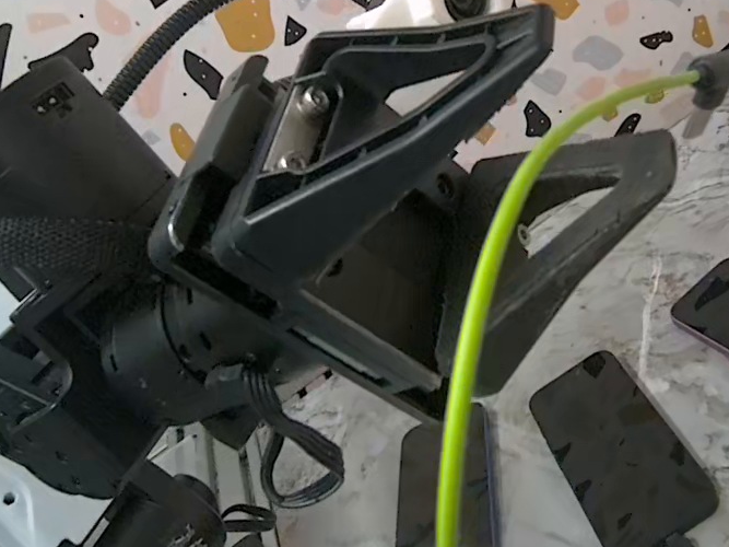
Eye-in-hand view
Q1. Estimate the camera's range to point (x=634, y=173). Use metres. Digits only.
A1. 0.161

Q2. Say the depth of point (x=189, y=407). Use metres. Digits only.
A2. 0.267

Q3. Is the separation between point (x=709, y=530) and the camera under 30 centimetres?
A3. no

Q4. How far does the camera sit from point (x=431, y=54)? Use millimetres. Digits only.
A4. 168

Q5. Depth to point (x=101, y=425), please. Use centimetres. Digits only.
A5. 28.9

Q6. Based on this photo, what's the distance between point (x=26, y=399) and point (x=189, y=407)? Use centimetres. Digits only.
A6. 7.2

